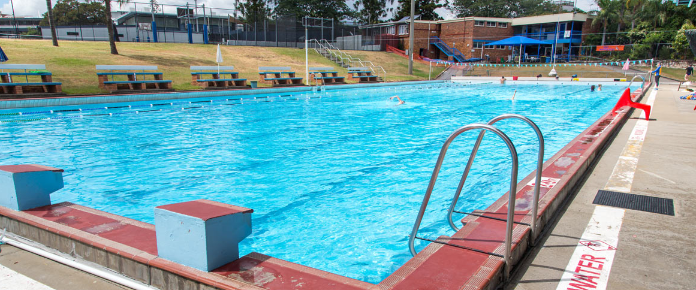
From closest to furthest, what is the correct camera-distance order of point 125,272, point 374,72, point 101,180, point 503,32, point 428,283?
1. point 428,283
2. point 125,272
3. point 101,180
4. point 374,72
5. point 503,32

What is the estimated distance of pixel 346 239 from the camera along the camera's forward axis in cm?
411

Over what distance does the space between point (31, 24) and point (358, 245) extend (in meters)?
73.3

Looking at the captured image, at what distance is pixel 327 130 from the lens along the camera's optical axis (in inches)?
402

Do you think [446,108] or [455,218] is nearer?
[455,218]

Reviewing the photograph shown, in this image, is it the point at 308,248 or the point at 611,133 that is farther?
the point at 611,133

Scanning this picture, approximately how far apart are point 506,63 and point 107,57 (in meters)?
35.3

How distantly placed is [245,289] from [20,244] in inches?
83.3

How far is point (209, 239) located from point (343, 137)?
7.04m

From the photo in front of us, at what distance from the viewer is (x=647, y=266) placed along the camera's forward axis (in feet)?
8.45

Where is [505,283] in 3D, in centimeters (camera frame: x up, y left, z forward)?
(-86, -98, 243)

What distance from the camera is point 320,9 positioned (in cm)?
5646

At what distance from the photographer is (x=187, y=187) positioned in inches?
215

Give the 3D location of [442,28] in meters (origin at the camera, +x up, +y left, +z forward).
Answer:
(13.51, -10.90, 45.41)

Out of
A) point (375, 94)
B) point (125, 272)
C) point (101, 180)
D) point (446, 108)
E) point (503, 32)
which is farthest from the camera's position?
point (503, 32)

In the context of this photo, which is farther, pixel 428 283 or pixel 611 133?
pixel 611 133

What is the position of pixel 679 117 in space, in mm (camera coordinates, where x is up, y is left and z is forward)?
(688, -8186, 9685)

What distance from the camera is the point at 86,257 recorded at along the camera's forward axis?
2.82 meters

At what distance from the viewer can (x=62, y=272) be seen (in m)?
2.68

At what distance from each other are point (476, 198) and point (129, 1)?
28606mm

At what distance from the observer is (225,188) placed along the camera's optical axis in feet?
18.1

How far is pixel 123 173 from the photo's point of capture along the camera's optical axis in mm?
6194

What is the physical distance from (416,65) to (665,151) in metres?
33.6
